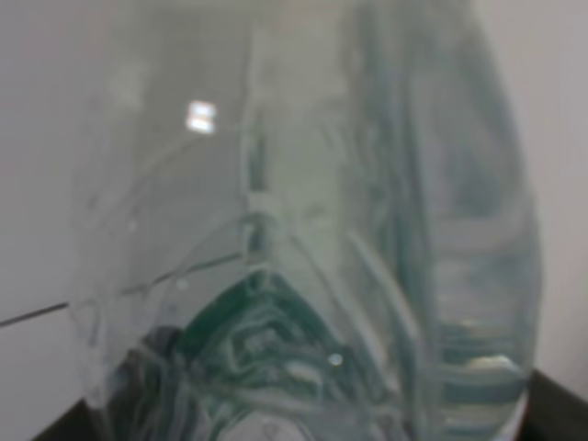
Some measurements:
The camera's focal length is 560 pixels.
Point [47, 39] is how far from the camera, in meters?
0.219

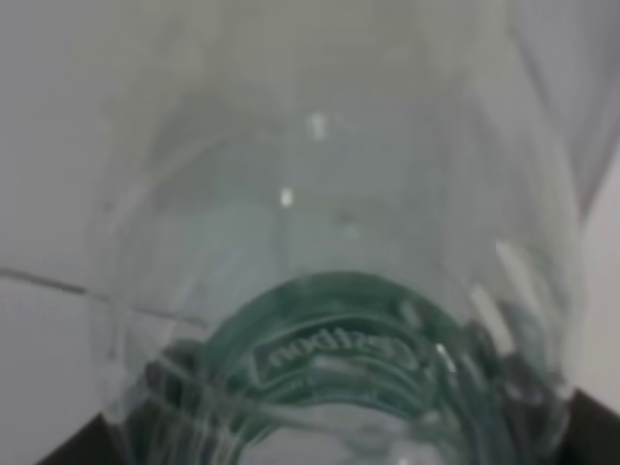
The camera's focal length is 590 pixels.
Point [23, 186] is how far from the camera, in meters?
0.217

